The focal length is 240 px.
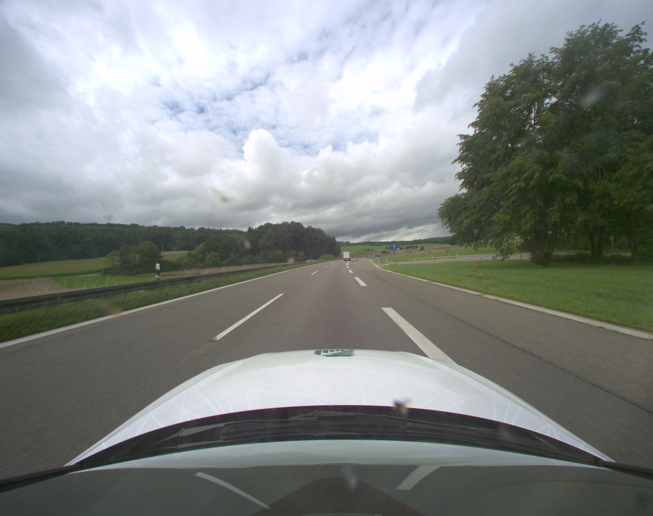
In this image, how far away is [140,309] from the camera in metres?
7.51

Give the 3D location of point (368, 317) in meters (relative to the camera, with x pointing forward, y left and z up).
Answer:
(6.18, -0.95, -1.52)

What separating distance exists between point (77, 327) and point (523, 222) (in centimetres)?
2231

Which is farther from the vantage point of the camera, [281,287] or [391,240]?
[391,240]

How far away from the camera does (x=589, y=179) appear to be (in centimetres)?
1621

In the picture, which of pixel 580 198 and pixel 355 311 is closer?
pixel 355 311

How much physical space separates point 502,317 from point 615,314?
2169mm

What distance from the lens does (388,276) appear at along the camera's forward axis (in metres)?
18.5

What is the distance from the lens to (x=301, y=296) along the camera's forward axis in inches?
375

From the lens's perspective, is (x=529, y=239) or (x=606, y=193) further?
(x=529, y=239)

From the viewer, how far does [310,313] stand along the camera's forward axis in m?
6.69

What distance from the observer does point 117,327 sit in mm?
5528

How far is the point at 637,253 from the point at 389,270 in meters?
18.4

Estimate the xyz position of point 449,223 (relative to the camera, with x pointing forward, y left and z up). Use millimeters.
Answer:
(24934, -12062, 3329)

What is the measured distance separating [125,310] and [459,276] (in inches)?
575

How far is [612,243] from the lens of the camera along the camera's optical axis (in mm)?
37530

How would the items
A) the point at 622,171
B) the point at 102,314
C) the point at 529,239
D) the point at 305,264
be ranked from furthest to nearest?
the point at 305,264 > the point at 529,239 > the point at 622,171 > the point at 102,314

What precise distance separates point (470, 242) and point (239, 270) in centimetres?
2042

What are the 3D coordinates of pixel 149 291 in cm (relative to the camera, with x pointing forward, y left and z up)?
(895, 665, -127)

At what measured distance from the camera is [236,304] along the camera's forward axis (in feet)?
26.5

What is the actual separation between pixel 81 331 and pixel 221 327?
292 centimetres

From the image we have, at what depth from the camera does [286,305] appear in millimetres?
7762

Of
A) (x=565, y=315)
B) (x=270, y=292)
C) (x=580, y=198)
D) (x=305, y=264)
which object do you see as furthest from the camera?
(x=305, y=264)
